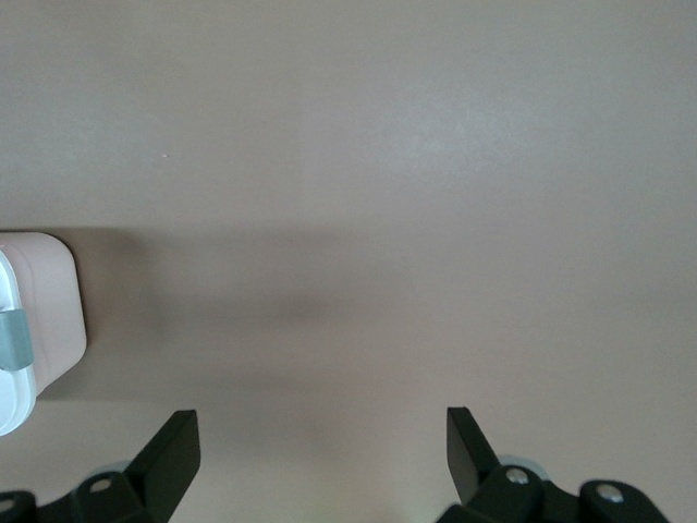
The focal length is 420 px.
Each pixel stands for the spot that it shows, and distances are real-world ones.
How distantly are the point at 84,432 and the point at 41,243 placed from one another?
0.987ft

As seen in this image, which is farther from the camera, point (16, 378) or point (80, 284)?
point (80, 284)

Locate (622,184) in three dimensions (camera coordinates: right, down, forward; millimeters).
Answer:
(335, -97, 516)

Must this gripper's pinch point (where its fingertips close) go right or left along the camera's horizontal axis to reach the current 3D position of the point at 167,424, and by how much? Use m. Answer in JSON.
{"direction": "left", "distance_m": 0.069}

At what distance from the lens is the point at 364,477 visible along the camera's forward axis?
623mm

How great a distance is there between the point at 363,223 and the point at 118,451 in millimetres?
508

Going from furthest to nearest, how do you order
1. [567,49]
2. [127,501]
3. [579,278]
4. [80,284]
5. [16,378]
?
[80,284] → [579,278] → [567,49] → [16,378] → [127,501]

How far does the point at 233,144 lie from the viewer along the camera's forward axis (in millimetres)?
532

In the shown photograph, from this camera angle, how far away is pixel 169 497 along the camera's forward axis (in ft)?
0.43

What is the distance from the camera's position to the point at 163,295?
579mm

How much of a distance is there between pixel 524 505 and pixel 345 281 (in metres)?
0.47

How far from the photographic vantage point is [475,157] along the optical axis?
0.52 m

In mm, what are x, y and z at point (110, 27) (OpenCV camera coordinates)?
(-294, -288, 510)

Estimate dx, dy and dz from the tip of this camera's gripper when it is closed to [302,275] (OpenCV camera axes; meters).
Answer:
(-0.054, -0.044, 0.399)

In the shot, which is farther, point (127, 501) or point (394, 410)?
point (394, 410)

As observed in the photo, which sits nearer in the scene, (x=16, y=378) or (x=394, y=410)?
(x=16, y=378)

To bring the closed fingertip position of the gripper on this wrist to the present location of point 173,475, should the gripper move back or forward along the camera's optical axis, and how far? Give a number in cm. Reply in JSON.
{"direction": "back", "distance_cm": 3.6}

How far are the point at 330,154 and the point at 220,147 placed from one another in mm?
141

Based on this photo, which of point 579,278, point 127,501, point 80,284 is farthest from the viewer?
point 80,284

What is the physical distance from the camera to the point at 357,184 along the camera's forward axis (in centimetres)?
53.4

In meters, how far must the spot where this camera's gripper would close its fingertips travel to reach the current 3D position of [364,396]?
0.45

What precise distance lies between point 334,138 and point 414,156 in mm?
101

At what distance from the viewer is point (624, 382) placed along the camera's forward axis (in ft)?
1.87

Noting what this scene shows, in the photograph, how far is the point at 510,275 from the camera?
1.797 feet

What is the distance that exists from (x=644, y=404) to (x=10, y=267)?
79.6 centimetres

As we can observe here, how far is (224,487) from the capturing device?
0.64 metres

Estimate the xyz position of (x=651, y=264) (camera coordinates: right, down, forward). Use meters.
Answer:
(0.385, 0.001, 0.534)
